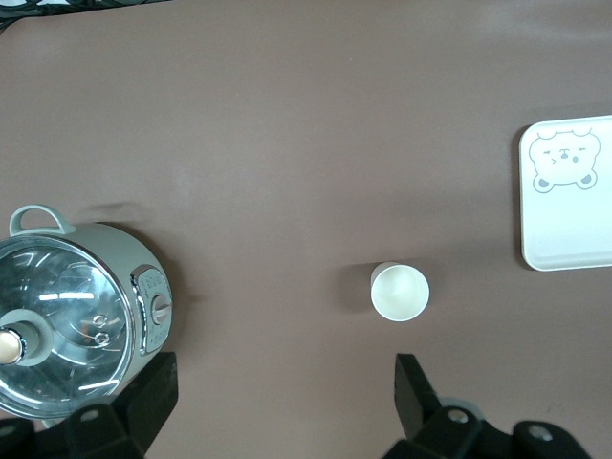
Question: Depth-wise, which is further back, point column 337, row 362 or point column 125, row 252?
Answer: Point column 337, row 362 is more distant.

Question: Estimate the camera's range to the tray at column 574, row 230.
Answer: 55.7cm from the camera.

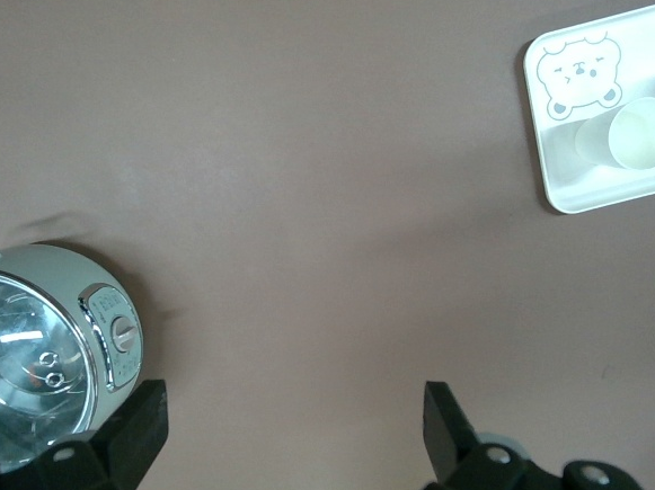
Question: Depth-wise, which is further back, the tray at column 573, row 185 or point column 44, row 489?
Answer: The tray at column 573, row 185 is more distant.

Question: Estimate the camera's range to point column 188, row 168.
Answer: 54.8cm from the camera.

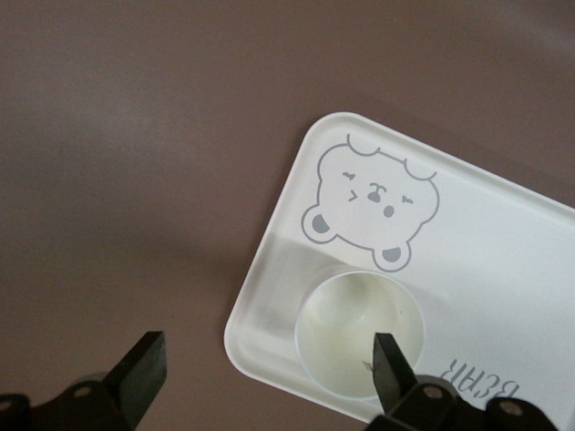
Question: Estimate the camera's range to the tray at column 508, row 271.
Answer: 28.5cm from the camera.

